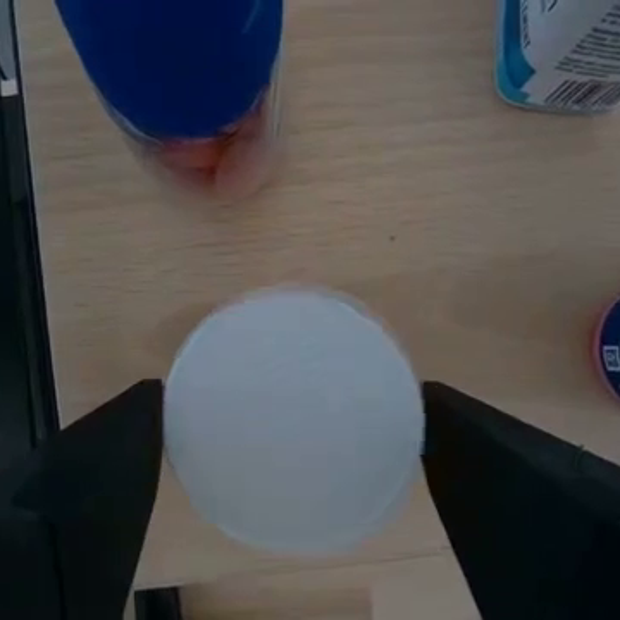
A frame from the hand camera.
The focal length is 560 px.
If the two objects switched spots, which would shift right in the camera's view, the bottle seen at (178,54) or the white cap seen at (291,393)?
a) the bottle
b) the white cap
a) the bottle
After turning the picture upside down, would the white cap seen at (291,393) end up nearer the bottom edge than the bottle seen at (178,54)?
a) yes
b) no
b) no
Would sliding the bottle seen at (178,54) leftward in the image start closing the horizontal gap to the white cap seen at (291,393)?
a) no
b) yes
a) no
